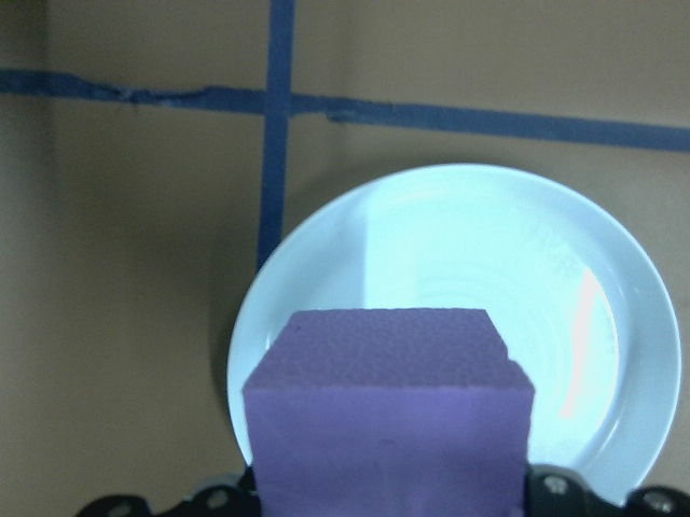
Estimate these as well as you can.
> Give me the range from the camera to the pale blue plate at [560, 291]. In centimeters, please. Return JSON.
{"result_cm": 21.6}
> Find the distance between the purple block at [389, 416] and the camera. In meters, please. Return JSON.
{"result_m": 0.113}
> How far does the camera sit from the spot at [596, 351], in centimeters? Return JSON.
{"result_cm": 22.1}
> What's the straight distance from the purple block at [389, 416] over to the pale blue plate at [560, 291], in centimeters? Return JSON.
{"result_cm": 13.3}
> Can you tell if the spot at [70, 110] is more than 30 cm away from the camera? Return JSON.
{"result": false}
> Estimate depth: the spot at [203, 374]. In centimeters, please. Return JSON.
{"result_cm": 23.0}
